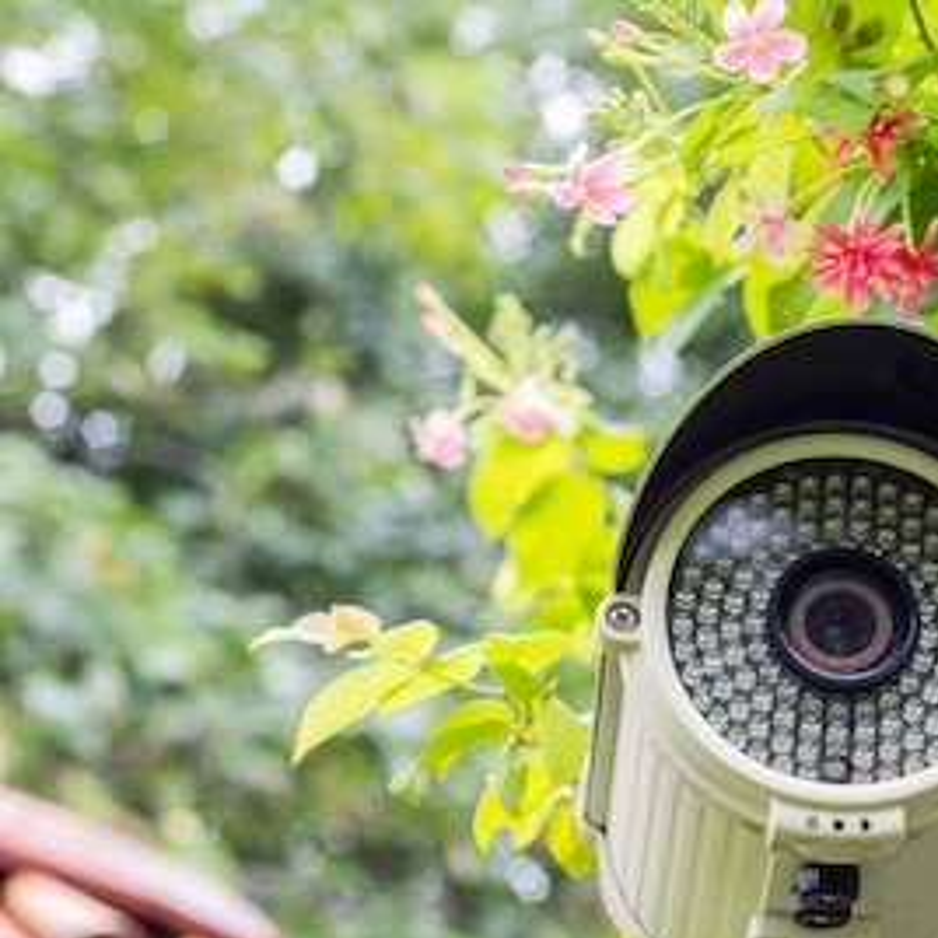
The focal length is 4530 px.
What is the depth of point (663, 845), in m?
0.984
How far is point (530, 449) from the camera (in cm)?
132.7
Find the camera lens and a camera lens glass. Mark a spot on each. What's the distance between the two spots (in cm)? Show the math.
Camera lens: pixel (841, 621), depth ≈ 96.8 cm
Camera lens glass: pixel (841, 617), depth ≈ 96.8 cm
Offset in the image plane ≈ 0.1 cm
Depth offset = 96.8 − 96.8 = 0.0 cm
Straight-line distance = √(offset in the image plane² + depth offset²) = √(0.1² + 0.0²) = 0.1 cm
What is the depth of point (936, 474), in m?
0.991
